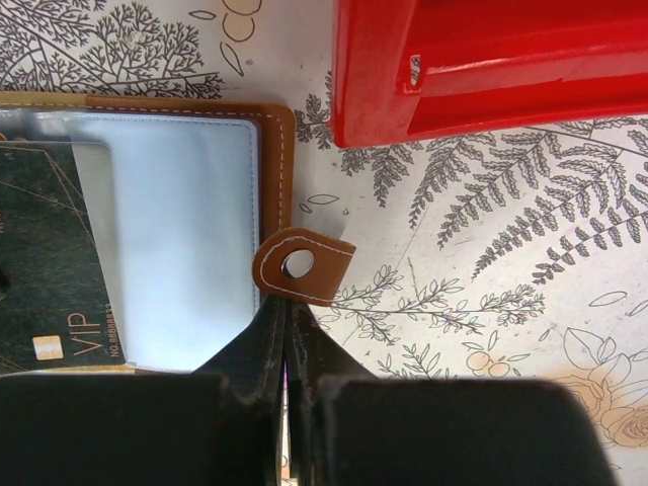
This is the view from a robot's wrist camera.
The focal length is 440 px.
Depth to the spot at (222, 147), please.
4.7 inches
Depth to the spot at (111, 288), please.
5.5 inches
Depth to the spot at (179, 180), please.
4.9 inches
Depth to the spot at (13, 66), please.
4.4 inches
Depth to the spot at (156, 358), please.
6.0 inches
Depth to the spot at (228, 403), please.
1.5 inches
